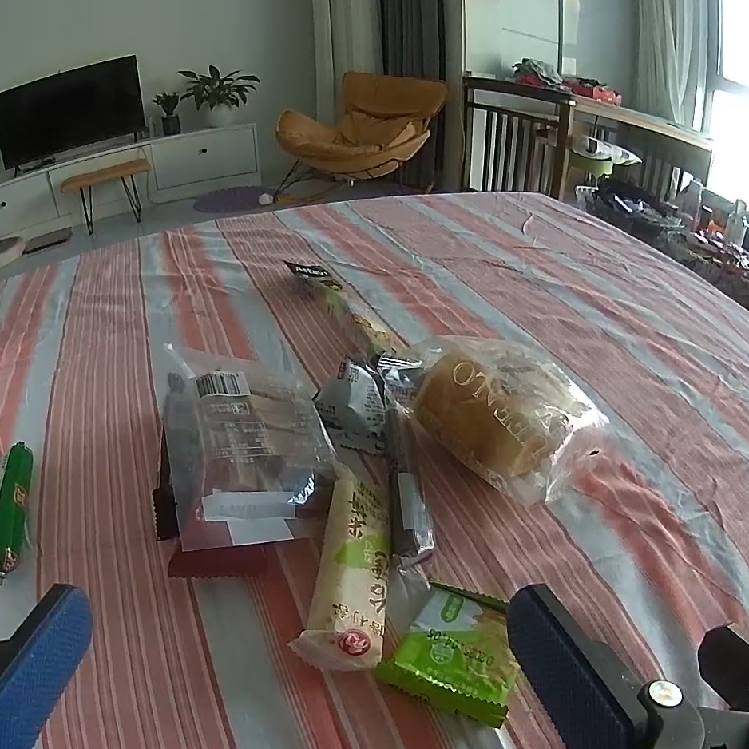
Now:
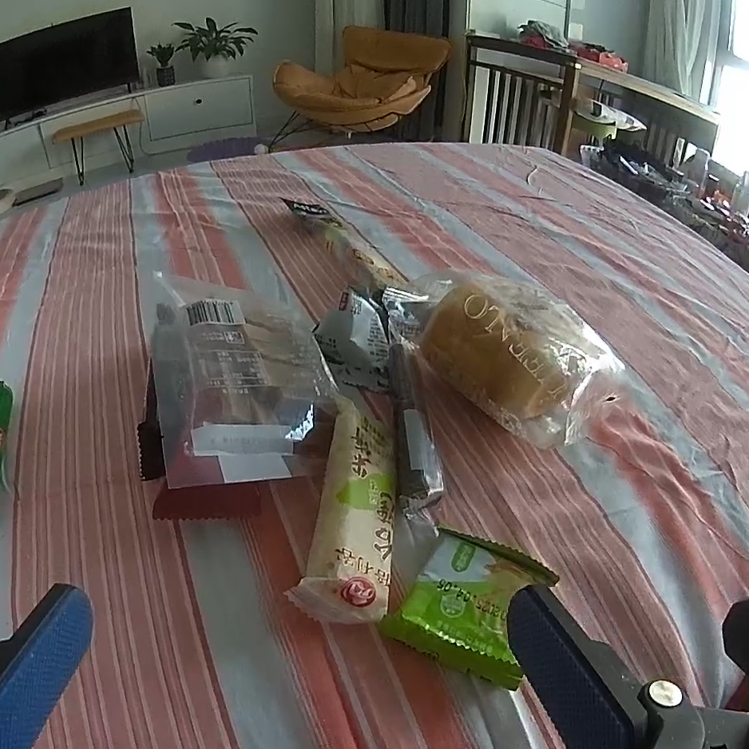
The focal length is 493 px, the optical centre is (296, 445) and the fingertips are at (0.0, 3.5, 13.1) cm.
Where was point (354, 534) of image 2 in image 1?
[350, 591]
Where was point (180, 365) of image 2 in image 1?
[191, 435]
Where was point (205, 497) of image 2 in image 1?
[216, 559]
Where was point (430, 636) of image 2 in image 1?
[421, 681]
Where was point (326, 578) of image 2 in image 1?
[325, 631]
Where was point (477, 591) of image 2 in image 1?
[465, 639]
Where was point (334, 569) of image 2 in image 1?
[331, 623]
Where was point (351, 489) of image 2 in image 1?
[348, 550]
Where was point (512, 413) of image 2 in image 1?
[498, 473]
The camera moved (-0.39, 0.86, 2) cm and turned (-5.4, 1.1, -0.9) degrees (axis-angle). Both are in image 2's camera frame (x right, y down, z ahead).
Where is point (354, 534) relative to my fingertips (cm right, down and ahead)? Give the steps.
Match in image 1: (350, 591)
Lens distortion: too large to triangulate
Depth: about 17.6 cm
Right of the camera = (x - centre x) * depth / focal length = (354 - 296) * 17.6 / 493 = 2.1 cm
Down from the camera = (y - centre y) * depth / focal length = (534 - 445) * 17.6 / 493 = 3.2 cm
From the fingertips = (right, down, depth) - fingertips = (2.1, 3.2, 17.6) - (0.0, 3.5, 13.1) = (2.1, -0.3, 4.5) cm
Between the fingers? no
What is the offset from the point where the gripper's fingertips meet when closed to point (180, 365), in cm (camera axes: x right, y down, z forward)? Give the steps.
Match in image 1: (191, 435)
Lens distortion: too large to triangulate
Depth: about 21.7 cm
Right of the camera: about -5.2 cm
Down from the camera: about -3.7 cm
From the fingertips = (right, down, depth) - fingertips = (-5.2, -3.7, 21.7) - (0.0, 3.5, 13.1) = (-5.2, -7.2, 8.6) cm
Between the fingers? no
